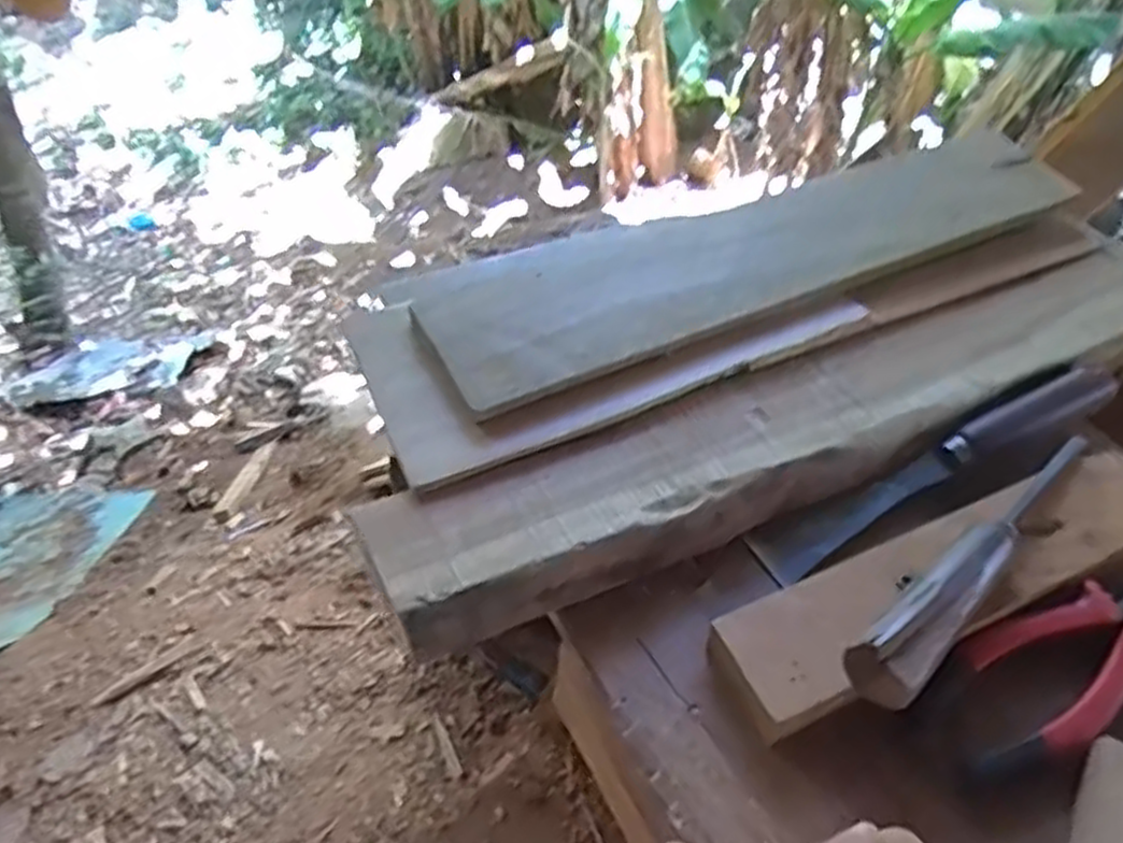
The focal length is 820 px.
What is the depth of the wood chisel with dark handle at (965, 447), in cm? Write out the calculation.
Edges: (760, 563), (1117, 381)
Real size ≈ 24.0 cm
Size in the image = √((1117 - 760)² + (563 - 381)²) = 401 px
Distance from the camera = focal length × real size / size in the image = 820 × 24.0 / 401 = 49.1 cm
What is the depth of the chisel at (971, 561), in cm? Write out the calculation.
Edges: (1086, 442), (852, 685)
Real size ≈ 17.2 cm
Size in the image = √((1086 - 852)² + (685 - 442)²) = 337 px
Distance from the camera = focal length × real size / size in the image = 820 × 17.2 / 337 = 41.9 cm
